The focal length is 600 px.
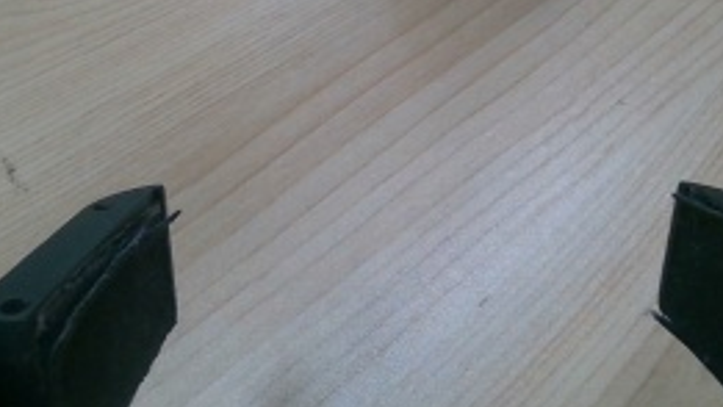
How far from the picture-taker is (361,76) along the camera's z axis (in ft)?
0.64

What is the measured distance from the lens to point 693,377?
150 millimetres

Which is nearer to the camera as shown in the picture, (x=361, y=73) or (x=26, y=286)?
(x=26, y=286)

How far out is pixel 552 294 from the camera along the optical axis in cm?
16.1

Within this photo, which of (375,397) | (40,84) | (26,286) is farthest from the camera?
(40,84)

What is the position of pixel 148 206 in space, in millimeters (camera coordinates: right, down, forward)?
(-32, 0, 90)

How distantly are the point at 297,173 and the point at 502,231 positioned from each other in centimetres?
6.2

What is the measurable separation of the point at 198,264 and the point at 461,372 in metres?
0.08

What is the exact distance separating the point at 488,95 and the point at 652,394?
9.6cm

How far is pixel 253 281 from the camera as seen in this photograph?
16.6cm

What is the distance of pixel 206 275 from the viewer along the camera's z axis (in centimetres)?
16.7

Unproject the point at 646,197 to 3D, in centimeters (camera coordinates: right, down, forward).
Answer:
(8.1, -0.2, 17.2)

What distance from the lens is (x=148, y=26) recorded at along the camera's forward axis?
0.686ft

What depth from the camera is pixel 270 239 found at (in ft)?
0.56

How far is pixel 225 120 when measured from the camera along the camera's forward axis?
0.19 metres

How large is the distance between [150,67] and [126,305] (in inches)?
5.47

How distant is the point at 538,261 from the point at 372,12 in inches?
4.06

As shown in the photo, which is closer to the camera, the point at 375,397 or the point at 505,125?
the point at 375,397

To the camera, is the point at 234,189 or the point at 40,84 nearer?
the point at 234,189

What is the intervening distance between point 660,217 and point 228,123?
0.13 meters

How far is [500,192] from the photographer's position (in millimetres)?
175

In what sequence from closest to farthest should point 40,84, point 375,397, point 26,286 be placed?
point 26,286
point 375,397
point 40,84

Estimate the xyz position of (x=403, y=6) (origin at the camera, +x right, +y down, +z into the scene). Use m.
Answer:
(0.014, -0.069, 0.209)
